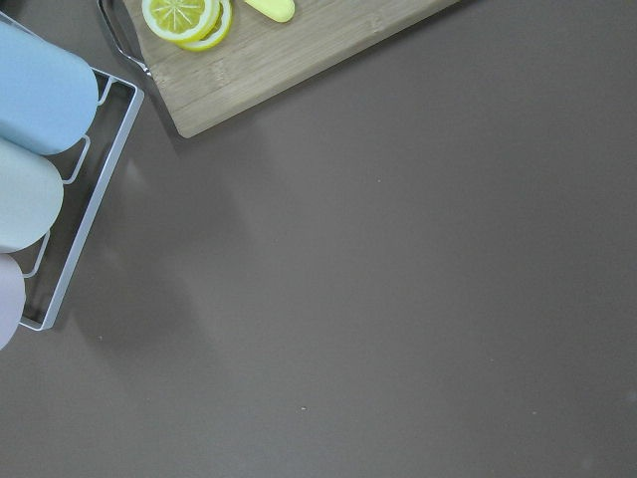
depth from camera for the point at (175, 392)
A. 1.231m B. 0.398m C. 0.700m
B

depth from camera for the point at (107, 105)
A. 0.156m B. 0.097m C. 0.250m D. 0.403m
D

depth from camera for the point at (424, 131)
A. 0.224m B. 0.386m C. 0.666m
B

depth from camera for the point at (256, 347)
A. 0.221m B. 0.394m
B

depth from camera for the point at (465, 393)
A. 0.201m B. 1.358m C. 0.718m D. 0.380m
D

